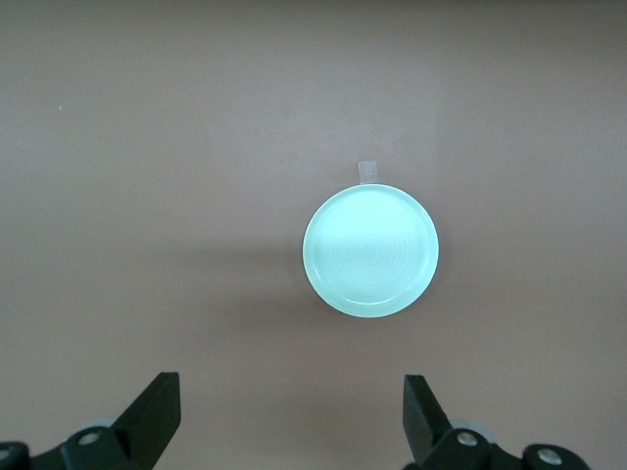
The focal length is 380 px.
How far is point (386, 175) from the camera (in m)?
0.514
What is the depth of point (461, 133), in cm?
50.4
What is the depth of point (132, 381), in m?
0.559
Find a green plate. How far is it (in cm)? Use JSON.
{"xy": [370, 249], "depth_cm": 52.7}
